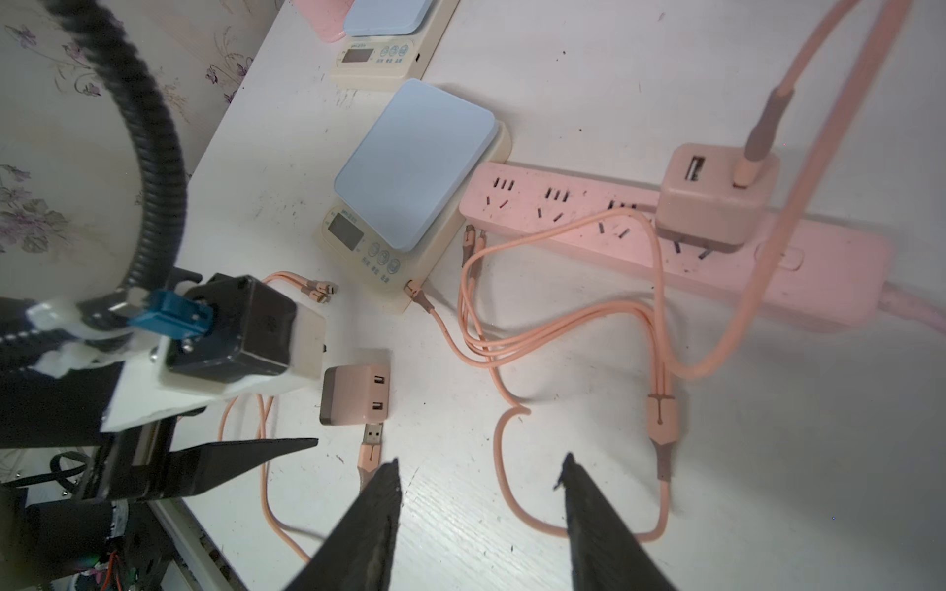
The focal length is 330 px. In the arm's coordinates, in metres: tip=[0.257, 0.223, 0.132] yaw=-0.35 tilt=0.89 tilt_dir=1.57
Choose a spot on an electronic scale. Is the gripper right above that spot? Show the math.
Electronic scale: at (415, 168)
Spot straight below the gripper: (559, 453)
Gap right in the image ≈ -0.095 m
Gap up in the image ≈ 0.203 m
Image right, in the arm's axes = (cos(yaw), sin(yaw)) = (cos(-0.35), sin(-0.35)) = (0.939, -0.343)
Image up, in the arm's axes = (-sin(yaw), cos(yaw)) = (0.343, 0.939)
Move = gap right · image right + gap up · image up = -0.095 · (0.939, -0.343) + 0.203 · (0.343, 0.939) = (-0.020, 0.223) m
Target = tip + move = (0.257, 0.223) + (-0.020, 0.223) = (0.237, 0.446) m
Distance to move = √((-0.020)² + 0.223²) = 0.224 m
Lined up (within 0.02 m)? 0.224 ≥ 0.02, so no
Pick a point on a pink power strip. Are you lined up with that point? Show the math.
Pink power strip: at (669, 248)
Spot straight below the gripper: (559, 453)
Gap right in the image ≈ 0.075 m
Gap up in the image ≈ 0.102 m
Image right, in the arm's axes = (cos(yaw), sin(yaw)) = (cos(-0.35), sin(-0.35)) = (0.939, -0.343)
Image up, in the arm's axes = (-sin(yaw), cos(yaw)) = (0.343, 0.939)
Move = gap right · image right + gap up · image up = 0.075 · (0.939, -0.343) + 0.102 · (0.343, 0.939) = (0.105, 0.070) m
Target = tip + move = (0.257, 0.223) + (0.105, 0.070) = (0.362, 0.293) m
Distance to move = √(0.105² + 0.070²) = 0.126 m
Lined up (within 0.02 m)? 0.126 ≥ 0.02, so no
